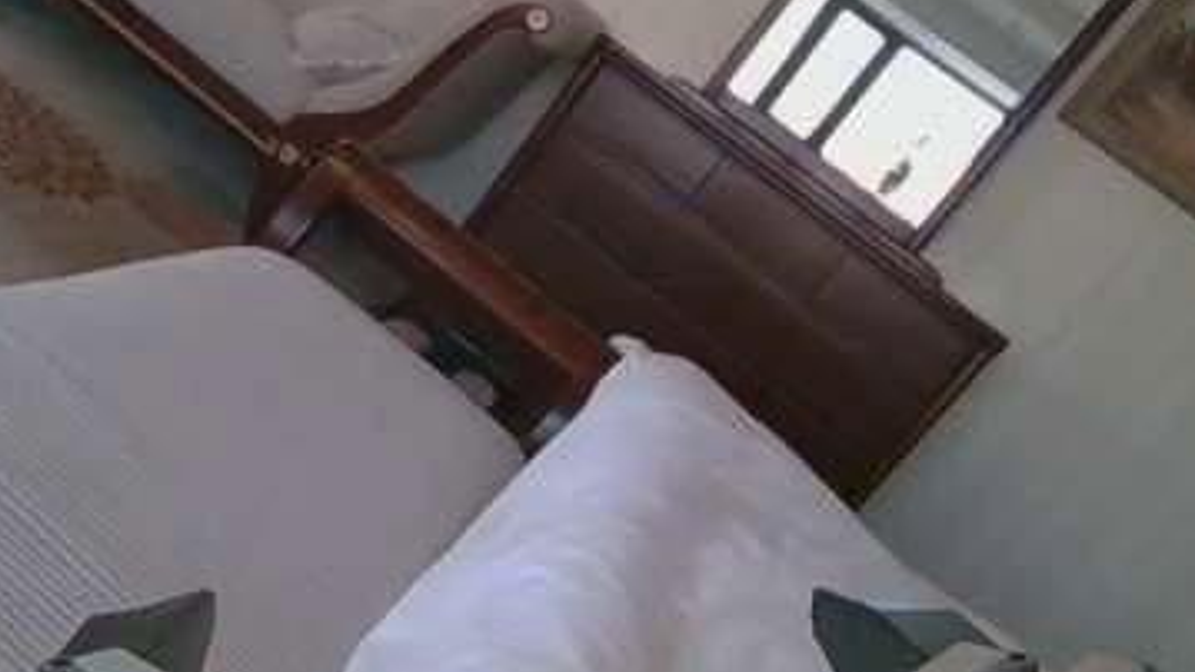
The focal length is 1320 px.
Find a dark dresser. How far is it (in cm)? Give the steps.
Location: (644, 207)
Opposite edges: (538, 130), (932, 420)
Size in pixels = sqrt((932 - 538)^2 + (420 - 130)^2) = 489 px
Physical size ≈ 112.4 cm
Distance from the camera = focal length * physical size / size in pixels = 1320 * 112.4 / 489 = 303.4 cm
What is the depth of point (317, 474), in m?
1.16
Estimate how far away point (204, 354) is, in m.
1.22
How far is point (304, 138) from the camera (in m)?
2.98
